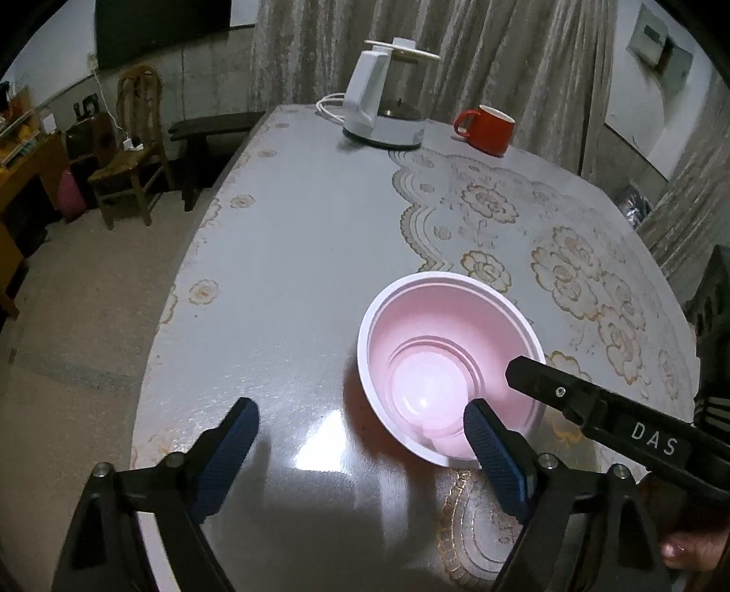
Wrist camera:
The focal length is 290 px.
Does pixel (302, 77) fall at a range of less than 24 inches from the camera? Answer yes or no.
=> No.
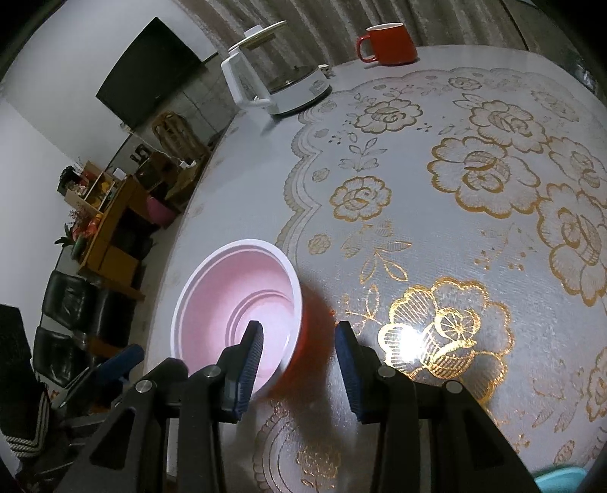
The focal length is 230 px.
Does pixel (401, 219) fall at a range of less than 10 inches from the camera? Answer yes or no.
=> Yes.
